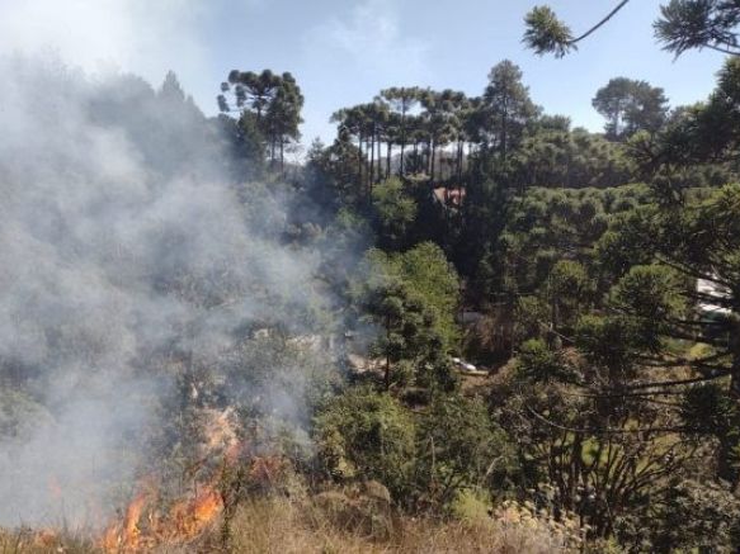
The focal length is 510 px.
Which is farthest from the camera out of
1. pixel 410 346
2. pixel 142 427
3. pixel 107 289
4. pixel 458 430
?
pixel 410 346

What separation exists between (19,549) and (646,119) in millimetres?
42632

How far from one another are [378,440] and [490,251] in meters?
18.0

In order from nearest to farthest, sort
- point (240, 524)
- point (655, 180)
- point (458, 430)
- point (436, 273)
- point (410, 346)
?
point (240, 524)
point (655, 180)
point (458, 430)
point (410, 346)
point (436, 273)

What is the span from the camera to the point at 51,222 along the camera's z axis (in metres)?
15.1

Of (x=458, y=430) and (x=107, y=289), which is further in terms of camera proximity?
(x=107, y=289)

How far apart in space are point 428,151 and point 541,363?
2866 cm

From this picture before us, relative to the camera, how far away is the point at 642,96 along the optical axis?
3766cm

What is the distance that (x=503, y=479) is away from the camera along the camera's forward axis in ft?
29.0

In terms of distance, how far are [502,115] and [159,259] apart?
23626 millimetres

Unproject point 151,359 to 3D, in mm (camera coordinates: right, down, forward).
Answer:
(-5292, 1997, 12026)

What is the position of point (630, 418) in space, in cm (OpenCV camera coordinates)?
(635, 348, 1280)

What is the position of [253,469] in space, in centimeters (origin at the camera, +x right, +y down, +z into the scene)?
(-139, 229, 596)

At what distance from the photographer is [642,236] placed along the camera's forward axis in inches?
290

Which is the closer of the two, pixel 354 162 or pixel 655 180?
pixel 655 180

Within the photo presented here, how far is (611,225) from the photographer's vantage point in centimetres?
963

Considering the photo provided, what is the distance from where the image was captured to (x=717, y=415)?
6.08 metres

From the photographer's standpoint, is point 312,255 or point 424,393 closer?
point 424,393

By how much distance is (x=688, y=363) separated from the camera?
6.59m

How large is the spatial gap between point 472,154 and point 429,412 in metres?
26.1

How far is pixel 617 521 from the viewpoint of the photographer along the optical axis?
24.0ft

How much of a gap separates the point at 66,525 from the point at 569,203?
65.9 feet

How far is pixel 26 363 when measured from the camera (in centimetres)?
1071
